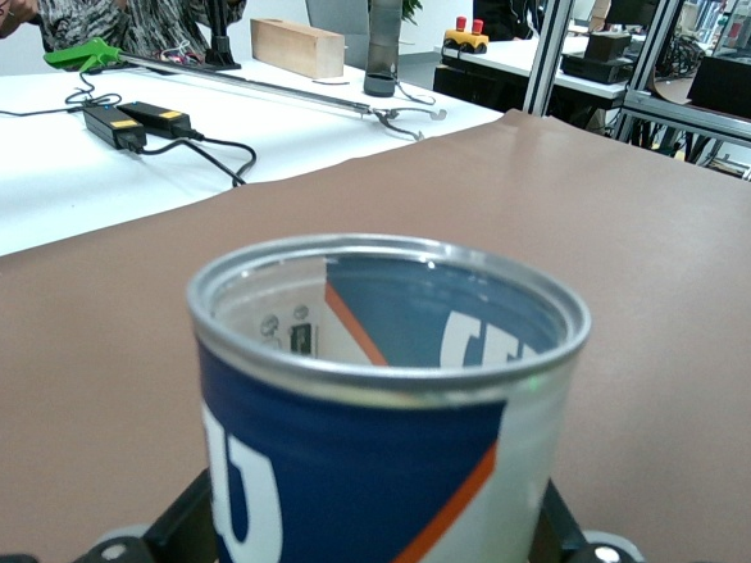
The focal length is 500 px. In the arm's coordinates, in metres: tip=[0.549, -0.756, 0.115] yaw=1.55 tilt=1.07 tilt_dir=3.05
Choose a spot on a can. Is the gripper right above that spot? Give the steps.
Can: at (381, 435)
Where the gripper would land: below the picture
Offset right in the picture: about -0.003 m
Offset up in the picture: about -0.038 m, after correcting for the viewing angle (in raw pixels, the point is above the landing spot)
Picture right, in the arm's axes = (cos(yaw), sin(yaw)) = (cos(1.55), sin(1.55)) = (0.021, 1.000)
Picture up, in the arm's axes = (-sin(yaw), cos(yaw)) = (-1.000, 0.021)
Move = offset right * picture right + offset up * picture up = -0.003 * (0.021, 1.000) + (-0.038) * (-1.000, 0.021) = (0.038, -0.004) m
Target = tip + move = (0.549, -0.756) + (0.038, -0.004) = (0.587, -0.760) m
Distance to move = sqrt(0.038^2 + (-0.004)^2) = 0.038 m
Lined up (within 0.02 m)? 0.038 >= 0.02, so no
